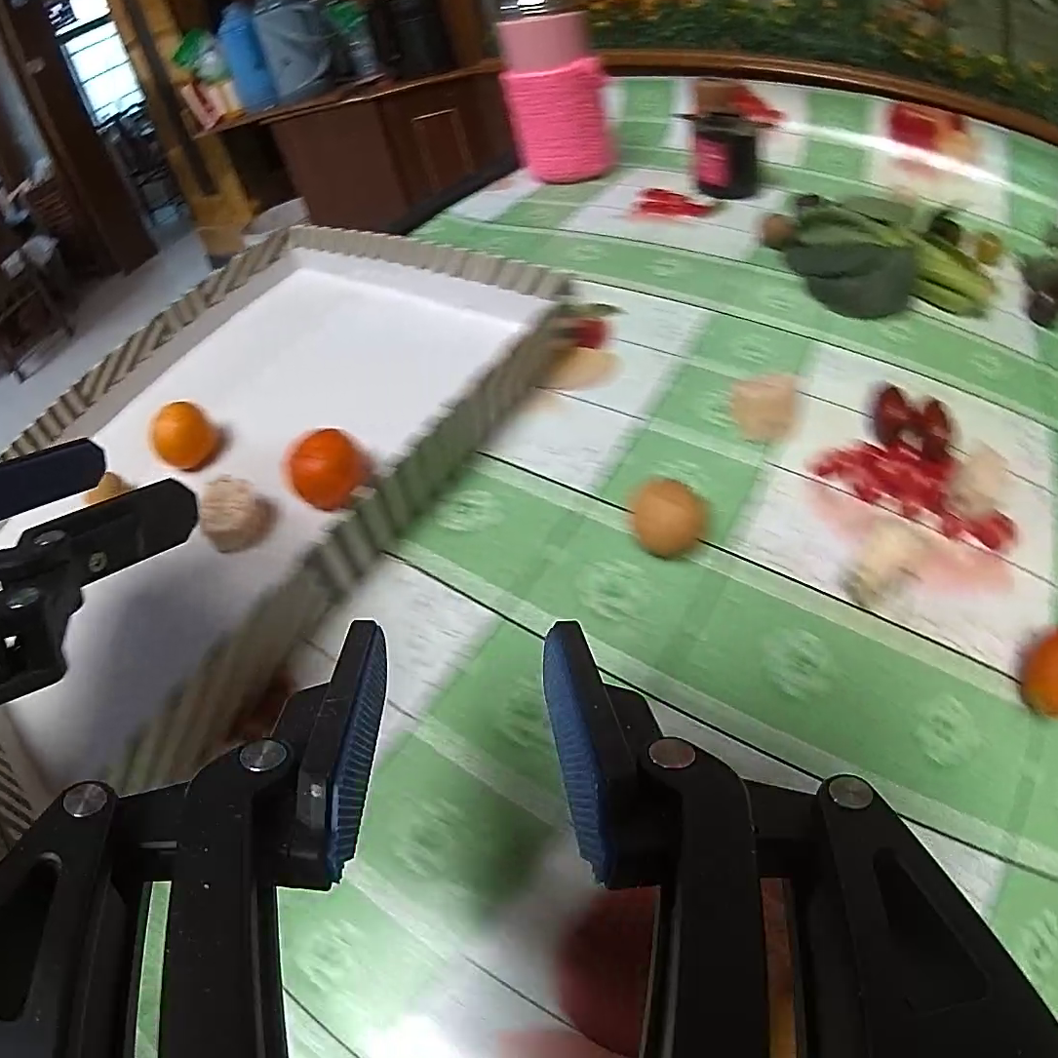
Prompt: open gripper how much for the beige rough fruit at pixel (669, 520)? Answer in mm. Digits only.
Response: 27

